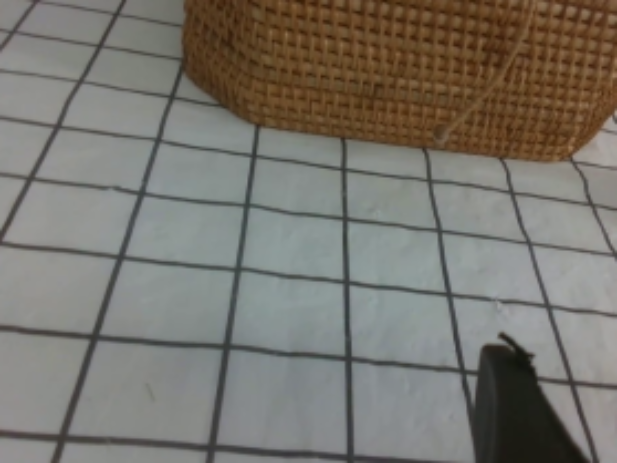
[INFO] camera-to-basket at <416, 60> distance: 31 centimetres.
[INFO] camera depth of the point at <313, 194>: 30 centimetres.
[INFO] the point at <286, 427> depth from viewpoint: 21 centimetres.
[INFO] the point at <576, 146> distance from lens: 35 centimetres.
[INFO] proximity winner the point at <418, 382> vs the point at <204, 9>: The point at <418, 382>.
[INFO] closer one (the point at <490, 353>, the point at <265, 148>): The point at <490, 353>.
